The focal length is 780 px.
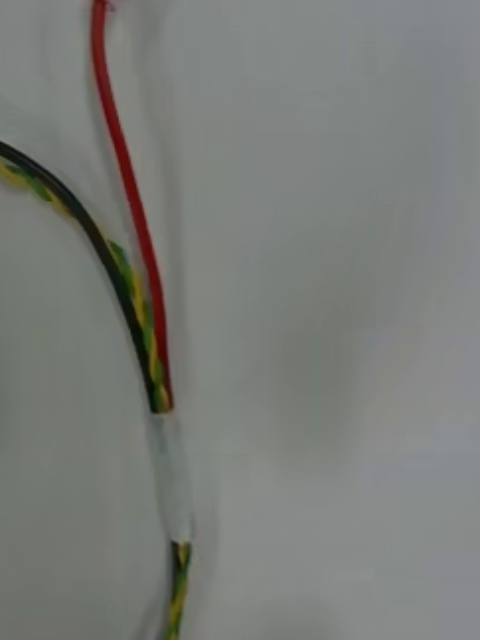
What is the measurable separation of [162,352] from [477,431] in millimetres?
54

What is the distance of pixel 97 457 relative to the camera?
0.134m

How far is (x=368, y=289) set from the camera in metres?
0.127

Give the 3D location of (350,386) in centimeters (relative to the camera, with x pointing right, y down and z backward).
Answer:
(1.8, 1.1, -13.1)

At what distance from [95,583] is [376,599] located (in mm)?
51

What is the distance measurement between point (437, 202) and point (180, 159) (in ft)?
0.134

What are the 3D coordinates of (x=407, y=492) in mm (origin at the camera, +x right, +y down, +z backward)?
(29, 30, -136)

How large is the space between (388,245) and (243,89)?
0.109ft

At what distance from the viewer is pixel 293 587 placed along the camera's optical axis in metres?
0.140

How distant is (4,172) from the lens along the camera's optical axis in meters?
0.122

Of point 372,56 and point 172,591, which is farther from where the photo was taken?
point 172,591

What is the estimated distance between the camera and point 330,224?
4.90 inches

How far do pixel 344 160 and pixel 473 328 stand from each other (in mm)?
35

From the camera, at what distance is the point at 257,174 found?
0.123 metres

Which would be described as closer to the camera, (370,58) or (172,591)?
(370,58)

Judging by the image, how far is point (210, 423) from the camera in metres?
0.133

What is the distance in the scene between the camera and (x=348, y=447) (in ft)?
0.438

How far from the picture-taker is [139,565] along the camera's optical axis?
0.139 m

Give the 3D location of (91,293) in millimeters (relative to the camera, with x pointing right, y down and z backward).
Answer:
(-24, -4, -127)
